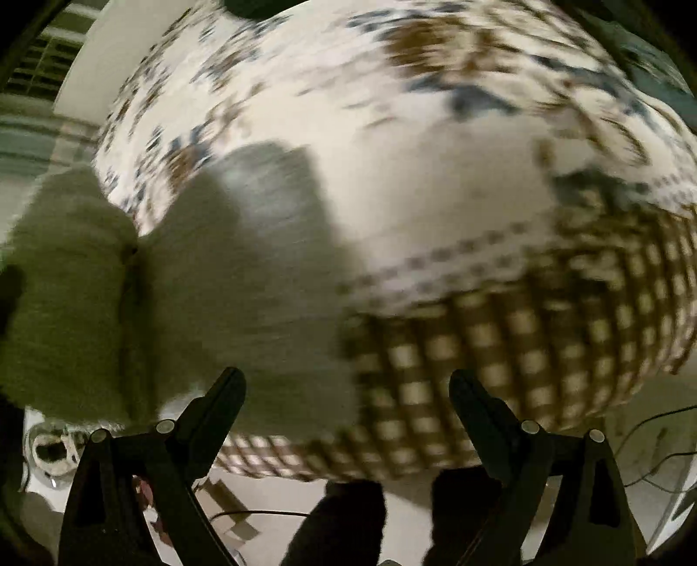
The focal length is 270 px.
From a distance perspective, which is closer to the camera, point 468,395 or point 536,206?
point 468,395

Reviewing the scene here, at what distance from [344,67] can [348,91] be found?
5.1 cm

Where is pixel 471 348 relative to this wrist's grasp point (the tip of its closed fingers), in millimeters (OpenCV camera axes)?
(98, 7, 63)

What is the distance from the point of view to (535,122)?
167mm

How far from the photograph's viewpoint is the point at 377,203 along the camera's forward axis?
0.227m

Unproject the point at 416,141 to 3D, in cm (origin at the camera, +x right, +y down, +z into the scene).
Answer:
(6.4, -14.2, 21.2)

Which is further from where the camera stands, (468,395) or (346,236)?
(346,236)

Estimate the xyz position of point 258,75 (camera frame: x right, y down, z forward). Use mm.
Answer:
(-141, -349, 300)

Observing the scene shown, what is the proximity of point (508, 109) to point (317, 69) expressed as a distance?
24.2 cm

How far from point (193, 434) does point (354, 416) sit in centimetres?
18.4

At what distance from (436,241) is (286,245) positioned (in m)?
0.131

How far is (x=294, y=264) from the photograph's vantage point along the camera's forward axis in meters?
0.232

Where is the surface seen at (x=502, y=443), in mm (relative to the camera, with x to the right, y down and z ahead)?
(47, 45, 62)

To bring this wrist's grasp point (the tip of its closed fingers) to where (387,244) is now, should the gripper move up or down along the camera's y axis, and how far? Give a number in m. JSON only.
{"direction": "up", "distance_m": 0.079}

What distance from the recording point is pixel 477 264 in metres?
0.195

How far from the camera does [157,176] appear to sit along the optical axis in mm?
406

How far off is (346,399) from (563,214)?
253mm

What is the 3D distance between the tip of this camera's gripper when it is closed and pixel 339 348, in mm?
101

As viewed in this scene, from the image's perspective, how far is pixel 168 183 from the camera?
1.242 ft

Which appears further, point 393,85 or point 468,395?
point 393,85

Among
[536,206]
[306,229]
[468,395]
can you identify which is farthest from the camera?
[306,229]

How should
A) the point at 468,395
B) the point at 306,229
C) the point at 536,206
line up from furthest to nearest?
the point at 306,229 → the point at 536,206 → the point at 468,395

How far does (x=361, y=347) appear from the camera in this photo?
0.749 ft

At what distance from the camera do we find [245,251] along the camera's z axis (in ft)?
0.754

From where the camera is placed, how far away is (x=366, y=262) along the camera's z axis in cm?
23.2

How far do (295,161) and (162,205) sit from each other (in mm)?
315

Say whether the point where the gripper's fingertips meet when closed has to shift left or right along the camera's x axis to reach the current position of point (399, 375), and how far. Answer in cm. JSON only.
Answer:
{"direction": "right", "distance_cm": 4.3}
